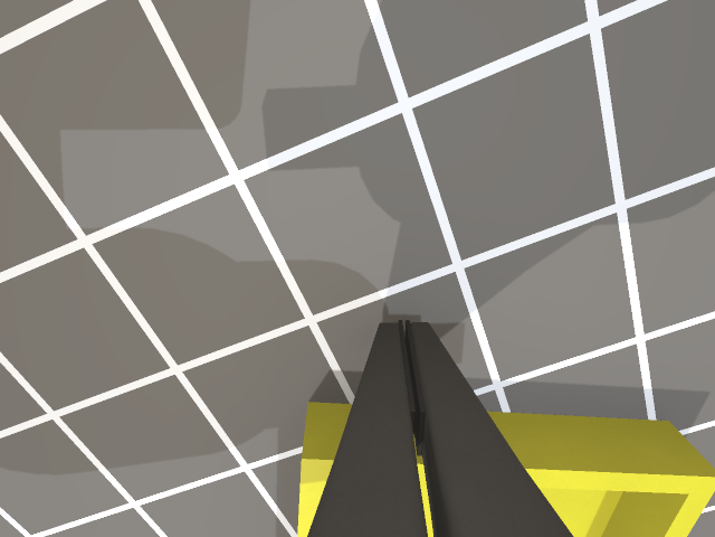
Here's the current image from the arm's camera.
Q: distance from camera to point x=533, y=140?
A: 9.7 centimetres
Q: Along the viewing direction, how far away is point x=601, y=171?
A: 10.1 centimetres
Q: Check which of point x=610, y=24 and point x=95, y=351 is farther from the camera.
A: point x=95, y=351
